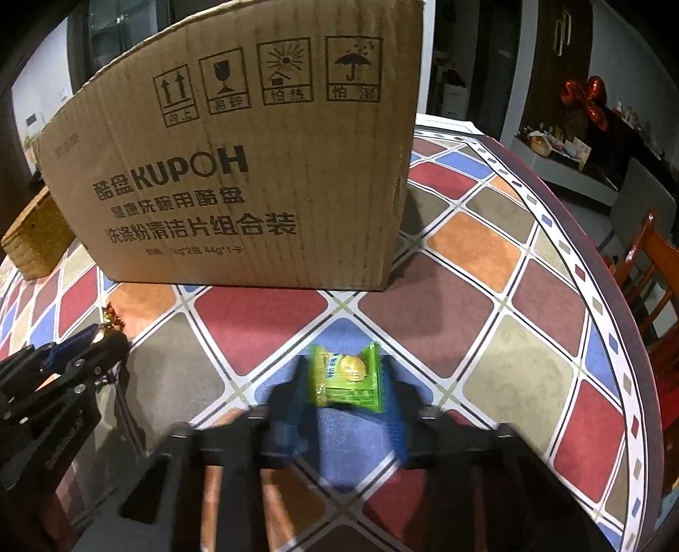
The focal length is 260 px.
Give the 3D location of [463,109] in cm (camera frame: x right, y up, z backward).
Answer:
(148.9, 227.0, -240.6)

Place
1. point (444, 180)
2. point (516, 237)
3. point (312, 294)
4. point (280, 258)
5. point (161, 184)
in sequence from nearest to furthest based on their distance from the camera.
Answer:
point (161, 184), point (280, 258), point (312, 294), point (516, 237), point (444, 180)

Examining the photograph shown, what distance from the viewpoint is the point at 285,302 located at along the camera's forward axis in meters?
0.153

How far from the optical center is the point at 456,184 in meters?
0.244

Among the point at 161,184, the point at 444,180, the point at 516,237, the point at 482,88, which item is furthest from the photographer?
the point at 482,88

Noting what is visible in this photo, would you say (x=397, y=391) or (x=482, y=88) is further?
(x=482, y=88)

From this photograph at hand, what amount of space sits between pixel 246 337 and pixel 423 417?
0.102 m

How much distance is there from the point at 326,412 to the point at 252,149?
0.382 feet

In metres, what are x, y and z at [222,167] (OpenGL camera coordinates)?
(-0.048, 0.050, -0.088)

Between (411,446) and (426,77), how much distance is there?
1.362 m

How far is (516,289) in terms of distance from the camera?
0.157 m

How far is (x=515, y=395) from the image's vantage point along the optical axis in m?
0.113

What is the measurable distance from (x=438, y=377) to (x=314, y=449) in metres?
0.070

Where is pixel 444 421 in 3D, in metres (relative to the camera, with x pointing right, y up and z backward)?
(0.033, -0.042, -0.074)

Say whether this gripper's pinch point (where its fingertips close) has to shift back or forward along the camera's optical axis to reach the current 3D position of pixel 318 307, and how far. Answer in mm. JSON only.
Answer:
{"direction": "forward", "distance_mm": 21}

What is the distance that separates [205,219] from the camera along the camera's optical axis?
0.110 meters

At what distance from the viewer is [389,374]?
0.106 meters

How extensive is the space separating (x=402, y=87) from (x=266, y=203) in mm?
71

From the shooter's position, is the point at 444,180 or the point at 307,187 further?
the point at 444,180

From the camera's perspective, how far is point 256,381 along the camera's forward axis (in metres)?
0.123

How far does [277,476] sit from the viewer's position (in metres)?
0.094

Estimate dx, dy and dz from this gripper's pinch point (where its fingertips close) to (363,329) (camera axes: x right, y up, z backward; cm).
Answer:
(1.0, 1.7, -1.2)

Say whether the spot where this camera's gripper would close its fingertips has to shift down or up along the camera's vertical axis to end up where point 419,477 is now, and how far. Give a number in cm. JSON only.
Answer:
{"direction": "down", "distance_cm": 4.6}

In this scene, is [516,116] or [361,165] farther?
[516,116]

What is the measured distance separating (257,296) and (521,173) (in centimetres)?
37.5

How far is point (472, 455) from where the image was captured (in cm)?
6.0

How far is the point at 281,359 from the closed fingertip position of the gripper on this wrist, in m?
0.033
